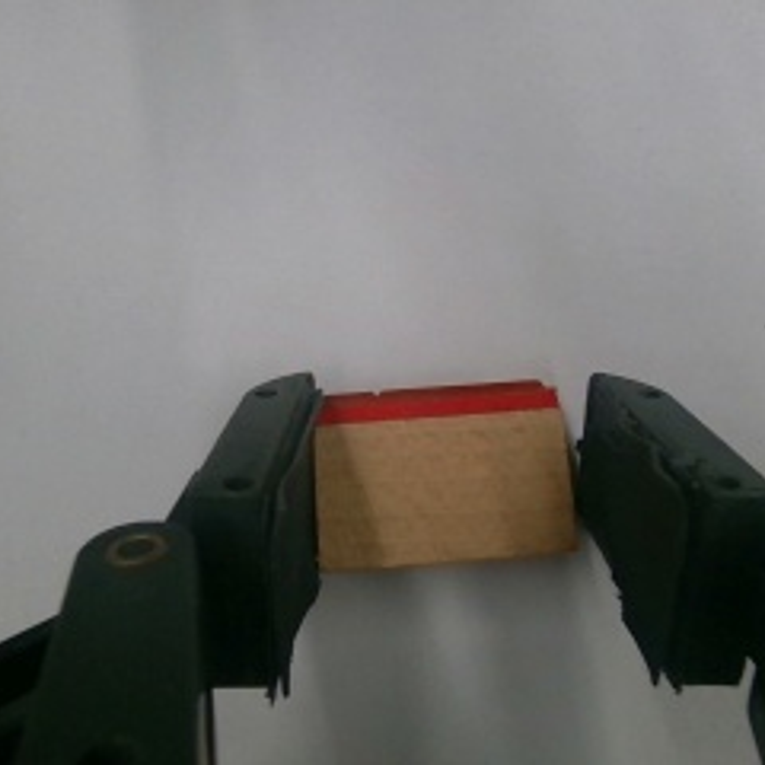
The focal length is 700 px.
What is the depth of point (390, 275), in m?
0.118
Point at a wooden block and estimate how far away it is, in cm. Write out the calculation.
Location: (441, 479)
Endpoints: (436, 386), (450, 561)
Apparent size = sqrt((450 - 436)^2 + (561 - 386)^2) = 176 px
Actual size: about 2.4 cm
Depth = focal length * actual size / apparent size = 700 * 2.4 / 176 = 9.5 cm
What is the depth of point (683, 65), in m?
0.128
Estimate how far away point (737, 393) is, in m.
0.113
